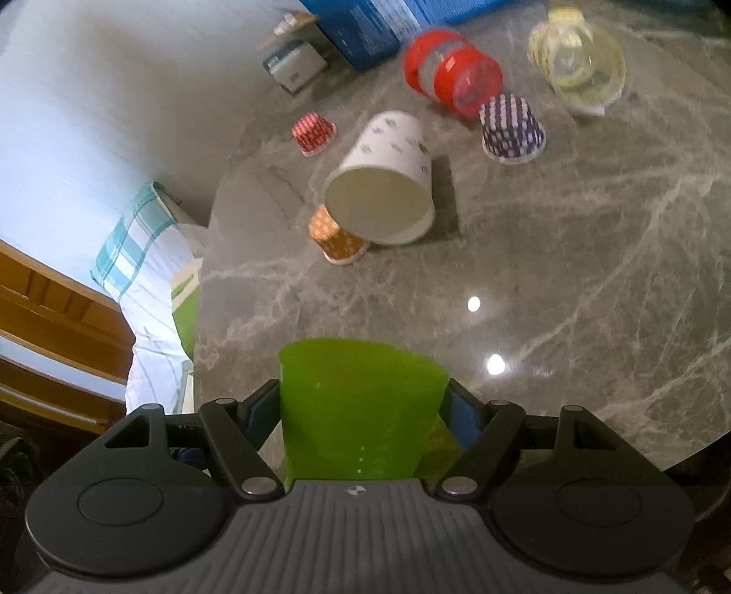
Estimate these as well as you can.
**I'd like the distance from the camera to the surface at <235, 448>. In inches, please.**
2.7 in

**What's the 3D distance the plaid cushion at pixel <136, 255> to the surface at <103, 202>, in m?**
0.207 m

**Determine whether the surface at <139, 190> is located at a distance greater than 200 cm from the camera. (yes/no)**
no

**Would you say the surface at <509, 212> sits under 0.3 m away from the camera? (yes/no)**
yes

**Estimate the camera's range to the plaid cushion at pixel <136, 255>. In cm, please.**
78.5 cm

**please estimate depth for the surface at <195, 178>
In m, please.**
0.770 m

